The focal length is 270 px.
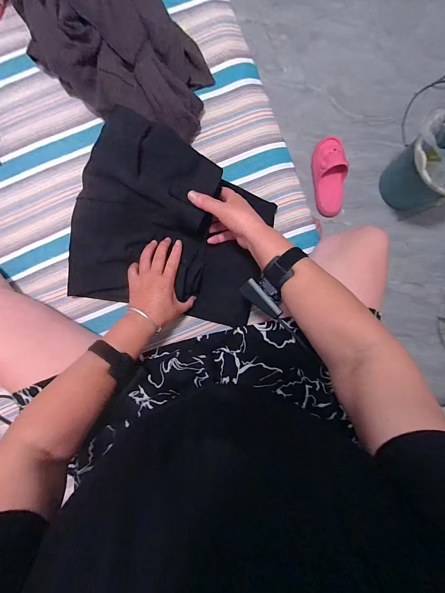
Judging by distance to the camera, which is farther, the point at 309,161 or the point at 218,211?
the point at 309,161

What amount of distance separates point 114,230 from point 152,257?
0.075m

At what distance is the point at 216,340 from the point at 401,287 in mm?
939

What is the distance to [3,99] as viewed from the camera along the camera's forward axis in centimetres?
51.1

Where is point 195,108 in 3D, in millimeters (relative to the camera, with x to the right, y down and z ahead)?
(-48, -332, 484)

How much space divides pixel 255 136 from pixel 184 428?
1.675 ft

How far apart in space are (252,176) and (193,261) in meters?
0.199

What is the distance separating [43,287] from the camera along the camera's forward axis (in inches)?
20.48

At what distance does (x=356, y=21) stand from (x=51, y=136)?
1303 millimetres

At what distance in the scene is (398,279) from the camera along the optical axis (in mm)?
1084

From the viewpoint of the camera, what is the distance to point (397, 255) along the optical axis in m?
1.083

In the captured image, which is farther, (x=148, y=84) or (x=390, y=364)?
(x=148, y=84)

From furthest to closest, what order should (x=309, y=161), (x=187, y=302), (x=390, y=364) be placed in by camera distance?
(x=309, y=161)
(x=187, y=302)
(x=390, y=364)

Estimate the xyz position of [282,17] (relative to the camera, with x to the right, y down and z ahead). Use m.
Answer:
(0.230, -1.071, 1.051)

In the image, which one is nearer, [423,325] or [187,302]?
[187,302]

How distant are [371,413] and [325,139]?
3.474ft

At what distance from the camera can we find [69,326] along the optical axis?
0.483 metres

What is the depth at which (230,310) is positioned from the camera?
50.8 centimetres

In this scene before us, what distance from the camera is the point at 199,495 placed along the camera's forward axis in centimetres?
33.2

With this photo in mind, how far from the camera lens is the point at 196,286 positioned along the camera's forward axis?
49.1cm

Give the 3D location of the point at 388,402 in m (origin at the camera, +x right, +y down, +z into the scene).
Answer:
(0.157, 0.101, 0.260)

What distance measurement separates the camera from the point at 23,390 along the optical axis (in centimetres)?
42.2

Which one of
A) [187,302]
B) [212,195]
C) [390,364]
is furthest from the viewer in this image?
[187,302]
